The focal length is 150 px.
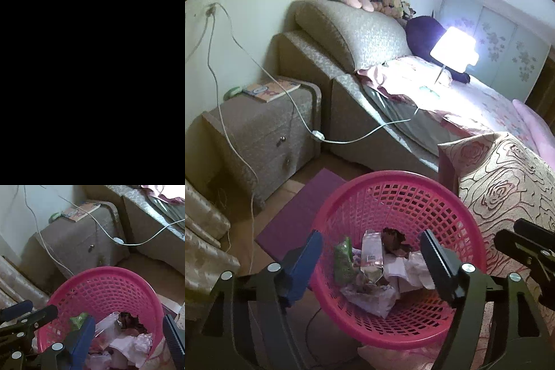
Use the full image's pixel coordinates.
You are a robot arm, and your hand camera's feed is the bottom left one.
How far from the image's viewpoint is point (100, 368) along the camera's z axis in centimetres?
24.3

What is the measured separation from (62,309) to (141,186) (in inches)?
29.56

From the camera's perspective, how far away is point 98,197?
86.3 centimetres

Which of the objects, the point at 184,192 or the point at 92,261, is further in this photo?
the point at 92,261

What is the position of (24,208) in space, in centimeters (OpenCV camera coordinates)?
(-47.5, -44.6, 82.4)

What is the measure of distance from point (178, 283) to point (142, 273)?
242mm

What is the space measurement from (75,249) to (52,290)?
49.9 centimetres

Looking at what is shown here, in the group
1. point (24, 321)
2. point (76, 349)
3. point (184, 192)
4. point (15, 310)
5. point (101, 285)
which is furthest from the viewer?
point (184, 192)

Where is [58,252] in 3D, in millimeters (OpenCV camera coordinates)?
(-180, -128, 739)

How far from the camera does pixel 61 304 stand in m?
0.28

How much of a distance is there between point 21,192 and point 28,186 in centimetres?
5.9

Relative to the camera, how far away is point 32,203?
2.752 ft

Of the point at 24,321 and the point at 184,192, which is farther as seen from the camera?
the point at 184,192

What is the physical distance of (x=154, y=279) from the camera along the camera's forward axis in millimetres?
828

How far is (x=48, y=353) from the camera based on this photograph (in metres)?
0.07

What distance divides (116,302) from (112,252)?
0.66 meters

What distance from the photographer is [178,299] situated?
2.254 ft

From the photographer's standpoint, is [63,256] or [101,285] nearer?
[101,285]

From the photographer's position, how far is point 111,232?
829 millimetres

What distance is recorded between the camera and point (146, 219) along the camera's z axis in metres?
0.68

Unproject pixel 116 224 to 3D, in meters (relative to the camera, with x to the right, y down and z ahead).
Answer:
(0.131, -0.312, 0.816)

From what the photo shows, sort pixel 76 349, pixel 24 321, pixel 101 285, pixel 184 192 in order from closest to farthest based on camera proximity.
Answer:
pixel 76 349 < pixel 24 321 < pixel 101 285 < pixel 184 192

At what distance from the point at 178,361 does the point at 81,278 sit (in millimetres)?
226
